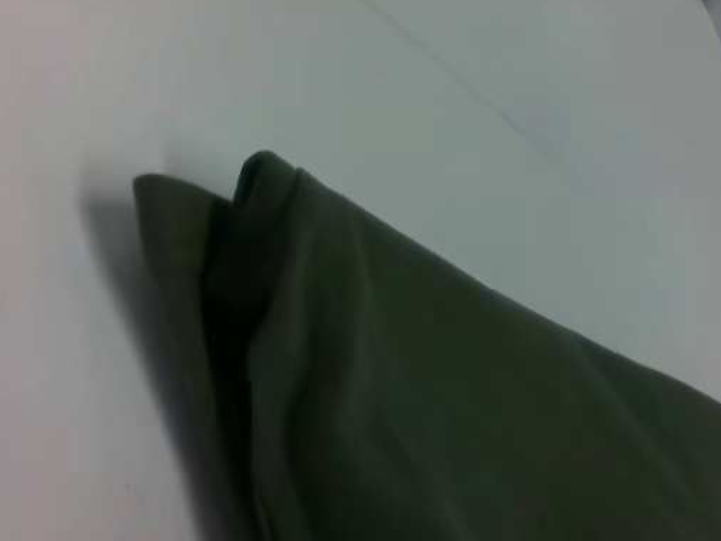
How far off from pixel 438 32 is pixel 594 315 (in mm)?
145

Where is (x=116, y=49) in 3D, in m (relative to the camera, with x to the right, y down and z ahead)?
(-0.062, -0.056, 0.221)

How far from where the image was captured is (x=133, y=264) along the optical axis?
0.634 ft

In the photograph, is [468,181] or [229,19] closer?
[229,19]

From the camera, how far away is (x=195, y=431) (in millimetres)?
185

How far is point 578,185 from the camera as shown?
1.477 feet

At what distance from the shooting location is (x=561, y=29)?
557 mm

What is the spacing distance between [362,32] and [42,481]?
230 millimetres

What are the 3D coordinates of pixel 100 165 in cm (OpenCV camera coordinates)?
(-6.0, -2.4, 19.9)

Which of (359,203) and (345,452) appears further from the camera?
(359,203)

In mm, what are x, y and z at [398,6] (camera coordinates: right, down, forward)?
(16, -113, 374)

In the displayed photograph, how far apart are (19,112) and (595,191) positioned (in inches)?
13.59

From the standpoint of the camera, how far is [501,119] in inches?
16.08

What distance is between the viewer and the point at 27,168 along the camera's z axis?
0.598 ft

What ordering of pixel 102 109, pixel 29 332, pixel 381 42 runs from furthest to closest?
pixel 381 42, pixel 102 109, pixel 29 332

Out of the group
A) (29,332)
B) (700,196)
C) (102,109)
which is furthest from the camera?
(700,196)

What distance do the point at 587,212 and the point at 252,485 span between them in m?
0.298

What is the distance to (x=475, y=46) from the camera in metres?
0.424

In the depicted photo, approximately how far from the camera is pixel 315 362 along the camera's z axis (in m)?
0.215

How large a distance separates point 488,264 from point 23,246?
0.195 m

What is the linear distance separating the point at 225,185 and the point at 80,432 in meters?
0.086

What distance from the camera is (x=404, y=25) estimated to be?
369mm

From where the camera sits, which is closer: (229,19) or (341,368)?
(341,368)
